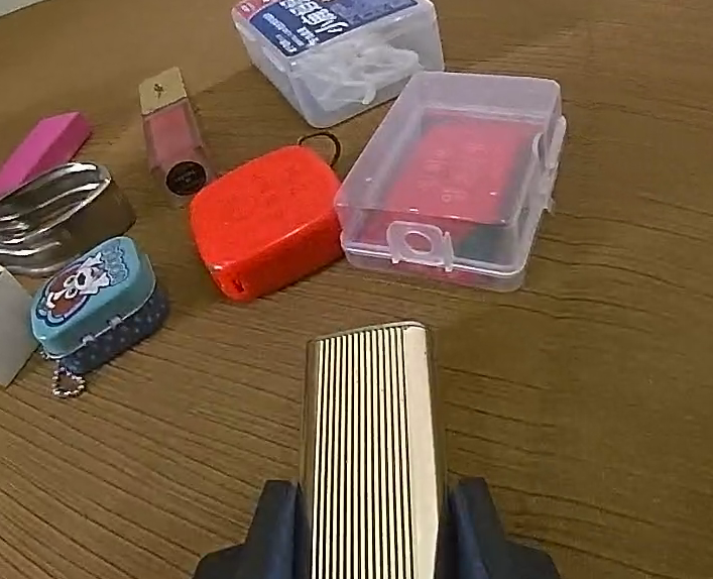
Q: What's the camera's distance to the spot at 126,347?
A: 17.5 cm
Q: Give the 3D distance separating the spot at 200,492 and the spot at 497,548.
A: 7.9 cm
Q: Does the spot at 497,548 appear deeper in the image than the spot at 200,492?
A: No
